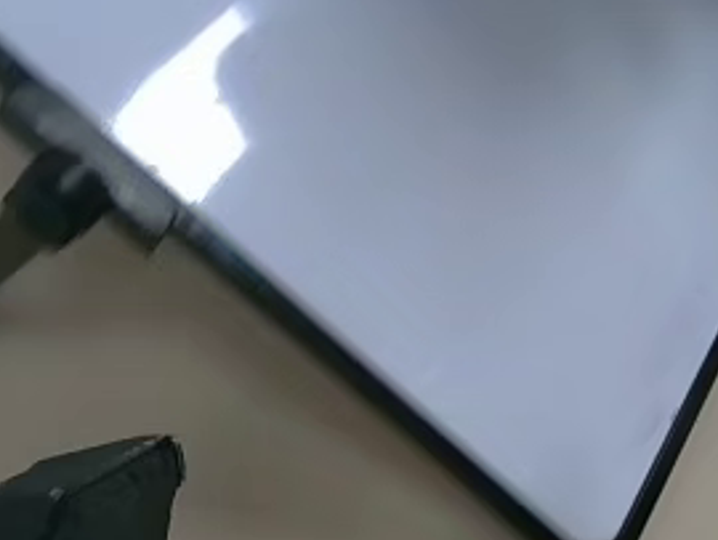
Pick the farther one: the spot at pixel [275, 216] or the spot at pixel [9, 514]. Answer in a sentence.
For the spot at pixel [275, 216] versus the spot at pixel [9, 514], the deeper object is the spot at pixel [275, 216].

Estimate how far the spot at pixel [9, 514] lies from the spot at pixel [565, 235] in the physical scene. Use inches. Answer in a sentence.
The Euclidean distance from the spot at pixel [565, 235] to the spot at pixel [9, 514] measures 6.2 inches.

How far away from the viewer does the spot at pixel [413, 522] sit, in inches? Answer in a sentence.
Measured from the camera, the spot at pixel [413, 522] is 8.1 inches away.

I want to know how far the spot at pixel [602, 490] is from the camera. Use inches. Tell me briefly.
The depth of the spot at pixel [602, 490] is 7.8 inches.

